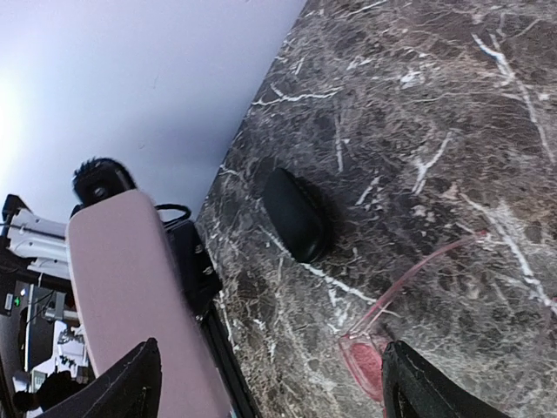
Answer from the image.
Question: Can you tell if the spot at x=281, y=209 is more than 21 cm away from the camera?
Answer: Yes.

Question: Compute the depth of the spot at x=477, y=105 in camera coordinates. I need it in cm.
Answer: 22.2 cm.

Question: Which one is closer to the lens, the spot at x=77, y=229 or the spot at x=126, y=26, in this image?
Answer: The spot at x=77, y=229.

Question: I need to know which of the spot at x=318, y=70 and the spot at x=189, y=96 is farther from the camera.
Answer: The spot at x=189, y=96.

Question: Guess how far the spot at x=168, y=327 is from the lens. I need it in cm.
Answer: 15.3 cm.

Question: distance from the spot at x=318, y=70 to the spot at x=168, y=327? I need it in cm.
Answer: 44.9 cm.

